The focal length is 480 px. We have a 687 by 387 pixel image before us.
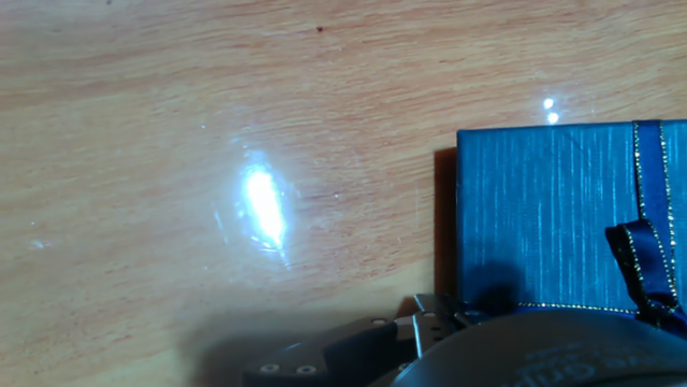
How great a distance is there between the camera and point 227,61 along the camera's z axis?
223mm

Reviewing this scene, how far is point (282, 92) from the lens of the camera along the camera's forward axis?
0.227 metres

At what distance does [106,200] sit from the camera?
0.669ft

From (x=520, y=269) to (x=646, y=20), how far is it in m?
0.193

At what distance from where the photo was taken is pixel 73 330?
0.638 ft

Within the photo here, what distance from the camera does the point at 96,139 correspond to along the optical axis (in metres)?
0.207

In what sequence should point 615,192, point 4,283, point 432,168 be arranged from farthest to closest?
point 432,168 → point 4,283 → point 615,192

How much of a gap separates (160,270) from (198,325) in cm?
2.8

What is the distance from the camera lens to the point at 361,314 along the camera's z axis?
0.219 metres

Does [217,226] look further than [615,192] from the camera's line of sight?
Yes

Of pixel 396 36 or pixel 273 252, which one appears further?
pixel 396 36

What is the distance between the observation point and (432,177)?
0.236 meters

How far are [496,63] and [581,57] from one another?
0.051 metres

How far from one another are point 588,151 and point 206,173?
154 millimetres

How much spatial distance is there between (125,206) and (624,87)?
0.853 ft

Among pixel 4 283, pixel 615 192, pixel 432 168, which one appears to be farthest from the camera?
pixel 432 168

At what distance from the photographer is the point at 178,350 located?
0.202 metres

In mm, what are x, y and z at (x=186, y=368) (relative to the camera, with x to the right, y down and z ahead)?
(-68, 71, 201)

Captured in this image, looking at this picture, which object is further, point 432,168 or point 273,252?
point 432,168

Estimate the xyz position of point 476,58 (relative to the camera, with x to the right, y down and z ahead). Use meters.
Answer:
(0.065, -0.070, 0.250)

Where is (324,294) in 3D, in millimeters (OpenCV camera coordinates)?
(-11, 44, 217)

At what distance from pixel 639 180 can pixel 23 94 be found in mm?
242

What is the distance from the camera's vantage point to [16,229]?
195 mm
